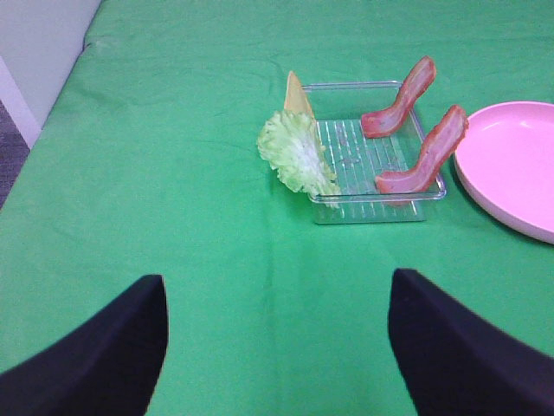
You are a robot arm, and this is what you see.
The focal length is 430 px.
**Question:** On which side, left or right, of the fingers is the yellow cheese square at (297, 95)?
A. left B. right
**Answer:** B.

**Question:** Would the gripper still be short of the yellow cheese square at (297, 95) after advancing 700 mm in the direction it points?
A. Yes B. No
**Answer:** B.

